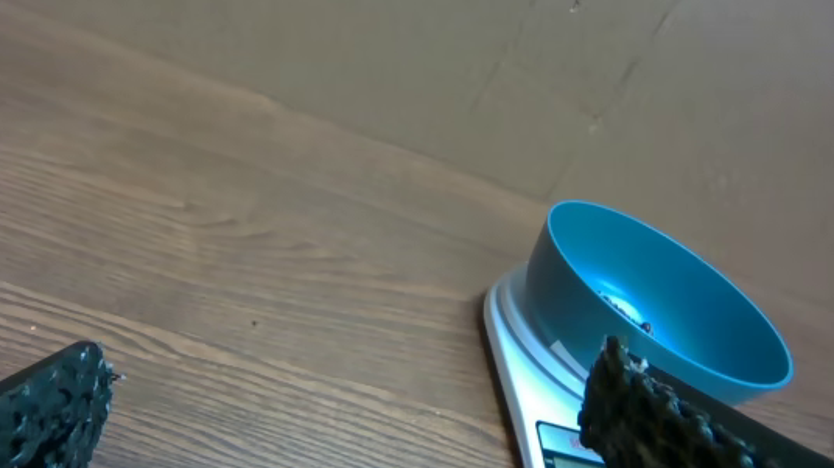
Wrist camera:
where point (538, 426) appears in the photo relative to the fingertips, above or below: below
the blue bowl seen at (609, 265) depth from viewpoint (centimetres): 41.8
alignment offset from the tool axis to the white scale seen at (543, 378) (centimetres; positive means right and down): [12.4, 18.4]
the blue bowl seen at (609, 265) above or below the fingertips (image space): above
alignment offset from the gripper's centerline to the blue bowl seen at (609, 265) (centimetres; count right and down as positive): [21.0, 16.5]
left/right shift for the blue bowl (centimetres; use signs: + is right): 21.0
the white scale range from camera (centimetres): 33.3
